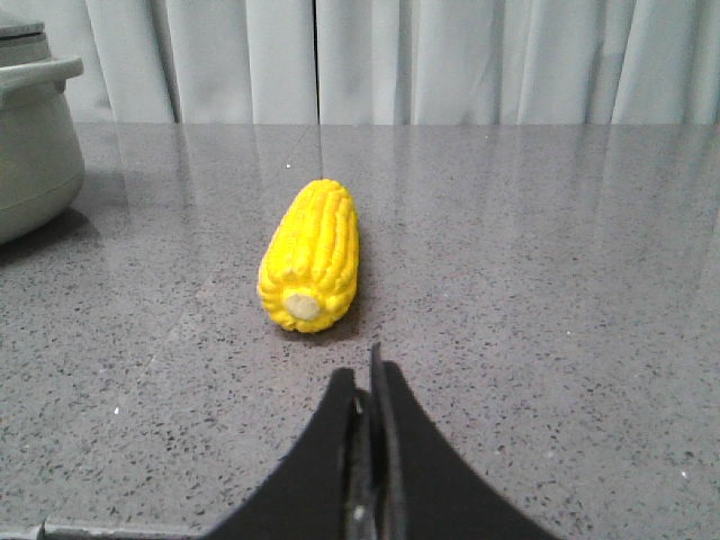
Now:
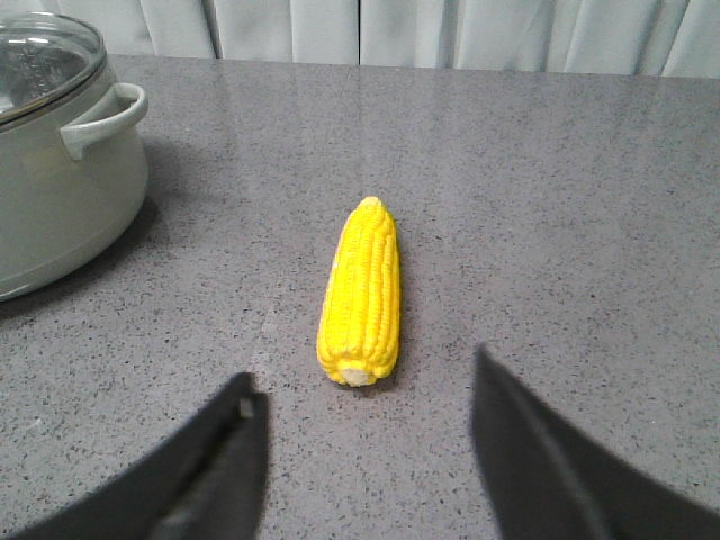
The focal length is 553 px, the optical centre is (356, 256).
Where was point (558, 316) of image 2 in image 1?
[540, 274]
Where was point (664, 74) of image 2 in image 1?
[613, 123]
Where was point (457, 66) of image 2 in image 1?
[414, 123]
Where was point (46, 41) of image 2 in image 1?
out of view
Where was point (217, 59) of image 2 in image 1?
[176, 123]
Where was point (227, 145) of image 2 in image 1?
[178, 172]
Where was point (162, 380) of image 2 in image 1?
[63, 342]
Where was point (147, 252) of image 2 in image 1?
[72, 243]
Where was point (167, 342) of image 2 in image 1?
[77, 310]
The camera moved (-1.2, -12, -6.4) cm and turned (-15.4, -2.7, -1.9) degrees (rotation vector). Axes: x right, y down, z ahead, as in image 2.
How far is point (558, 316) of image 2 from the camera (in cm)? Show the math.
Match in image 1: (540, 274)
Lens distortion: small
With the camera's turn undone = (540, 274) rotated by (15.4, 2.7, 1.9) degrees = (577, 129)
Shift in y = 129 - 316 = -187 px
Pixels from centre = 129 - 256 = -127 px
Depth = (focal length * move down - pixels from centre * move ahead) / shift = (553 * (-12) - (-127) * (-6.4)) / (-187) = (-6636 - 812.8) / (-187) = -7448.8 / (-187) = 39.8 cm
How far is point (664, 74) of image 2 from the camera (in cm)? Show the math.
Match in image 1: (613, 123)
Lens distortion: small
With the camera's turn undone = (613, 123) rotated by (15.4, 2.7, 1.9) degrees = (684, -45)
Shift in y = -45 - 74 = -119 px
Pixels from centre = -45 - 256 = -301 px
Depth = (focal length * move down - pixels from centre * move ahead) / shift = (553 * (-12) - (-301) * (-6.4)) / (-119) = (-6636 - 1926.4) / (-119) = -8562.4 / (-119) = 72.0 cm
